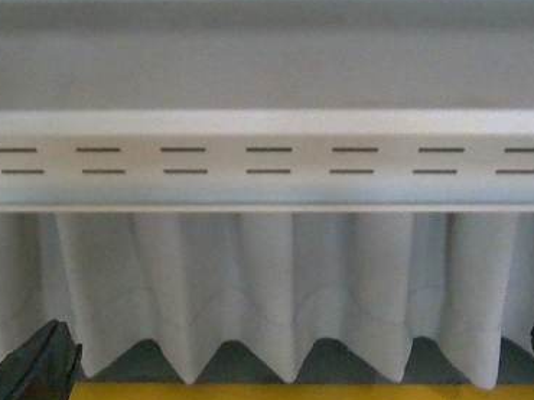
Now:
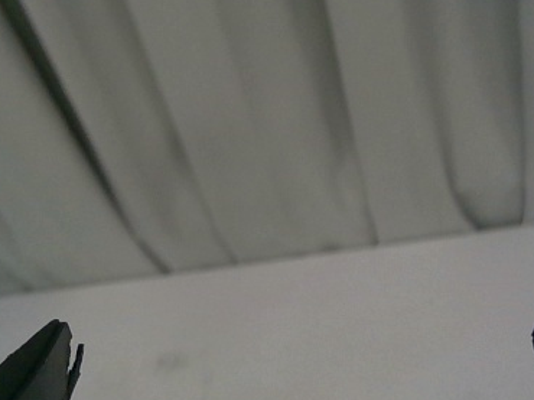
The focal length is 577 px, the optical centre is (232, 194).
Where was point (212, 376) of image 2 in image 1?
hidden
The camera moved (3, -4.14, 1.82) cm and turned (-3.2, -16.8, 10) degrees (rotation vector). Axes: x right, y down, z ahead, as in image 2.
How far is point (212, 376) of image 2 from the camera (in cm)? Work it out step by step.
In image 1: hidden, so can't triangulate
Depth ≈ 46.3 cm
